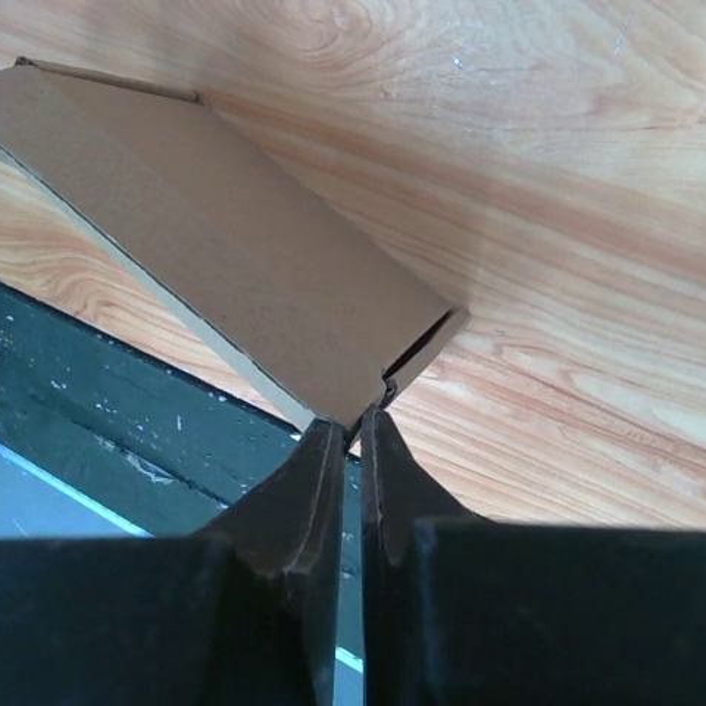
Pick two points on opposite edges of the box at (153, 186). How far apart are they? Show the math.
Physical size ≈ 13.2 cm
Edges: (5, 69), (406, 387)
Apparent size = √((406 - 5)² + (387 - 69)²) = 512 px
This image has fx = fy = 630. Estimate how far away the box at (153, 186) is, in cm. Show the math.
Depth = focal length · physical size / apparent size = 630 · 13.2 / 512 = 16.2 cm
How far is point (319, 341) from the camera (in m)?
0.16
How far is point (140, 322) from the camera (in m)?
0.30
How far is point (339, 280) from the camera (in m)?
0.19
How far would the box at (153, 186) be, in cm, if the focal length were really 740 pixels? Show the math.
Depth = focal length · physical size / apparent size = 740 · 13.2 / 512 = 19.1 cm
